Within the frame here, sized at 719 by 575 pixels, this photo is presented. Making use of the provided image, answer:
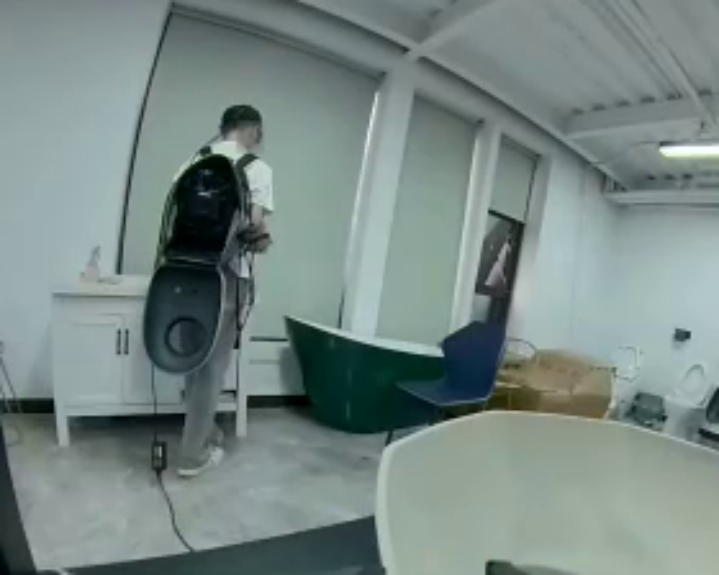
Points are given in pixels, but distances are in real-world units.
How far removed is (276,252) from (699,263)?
414.3 cm

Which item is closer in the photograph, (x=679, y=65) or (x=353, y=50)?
(x=679, y=65)

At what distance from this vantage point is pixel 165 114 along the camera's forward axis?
7.896 ft

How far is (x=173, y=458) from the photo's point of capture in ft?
5.670

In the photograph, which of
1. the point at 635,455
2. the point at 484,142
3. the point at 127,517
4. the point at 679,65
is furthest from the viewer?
the point at 484,142

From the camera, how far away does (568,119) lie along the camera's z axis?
3328 mm

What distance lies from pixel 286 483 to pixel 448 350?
1.197m

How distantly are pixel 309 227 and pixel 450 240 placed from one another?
124.1cm

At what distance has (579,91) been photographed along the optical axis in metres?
2.919

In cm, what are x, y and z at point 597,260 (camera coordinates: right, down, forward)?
(276.2, -42.6, 410.1)

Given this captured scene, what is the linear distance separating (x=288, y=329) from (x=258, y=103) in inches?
61.22

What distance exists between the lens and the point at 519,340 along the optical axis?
11.802 feet

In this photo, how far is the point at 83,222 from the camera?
216.7 cm

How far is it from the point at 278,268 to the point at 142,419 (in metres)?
1.318

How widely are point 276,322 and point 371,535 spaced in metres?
2.609

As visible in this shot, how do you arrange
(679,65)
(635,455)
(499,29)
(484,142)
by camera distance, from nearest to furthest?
(635,455), (679,65), (499,29), (484,142)

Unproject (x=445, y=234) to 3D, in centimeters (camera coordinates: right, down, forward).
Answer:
(72.8, -46.9, 333.3)

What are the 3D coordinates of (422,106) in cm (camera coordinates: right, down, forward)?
(47.5, -150.9, 315.5)

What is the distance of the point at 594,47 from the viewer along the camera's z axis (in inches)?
91.67

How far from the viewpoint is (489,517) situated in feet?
0.719

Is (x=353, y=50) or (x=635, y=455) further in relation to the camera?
(x=353, y=50)

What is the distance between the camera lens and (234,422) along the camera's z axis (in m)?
2.247
